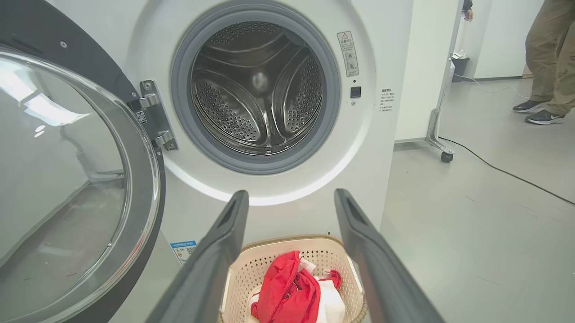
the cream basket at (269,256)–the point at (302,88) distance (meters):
0.518
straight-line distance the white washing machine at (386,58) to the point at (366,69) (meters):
0.037
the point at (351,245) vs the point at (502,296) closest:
point at (351,245)
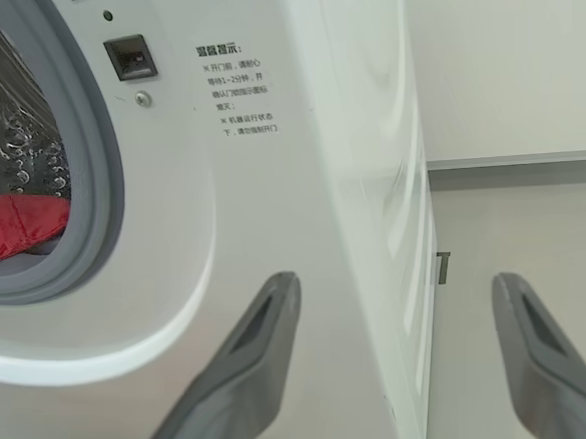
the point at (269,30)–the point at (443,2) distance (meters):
0.605
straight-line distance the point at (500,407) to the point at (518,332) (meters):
0.520
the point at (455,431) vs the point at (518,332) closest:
point at (518,332)
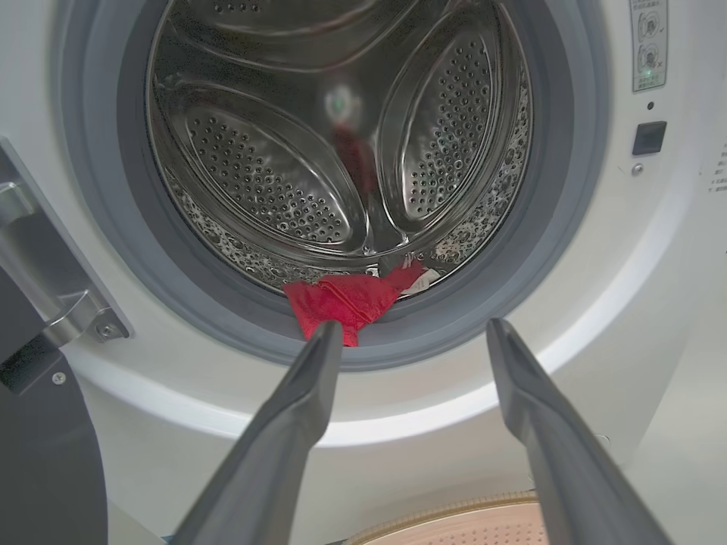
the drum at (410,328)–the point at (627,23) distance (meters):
0.251
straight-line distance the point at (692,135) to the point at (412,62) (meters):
0.340
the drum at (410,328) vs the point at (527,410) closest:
point at (527,410)
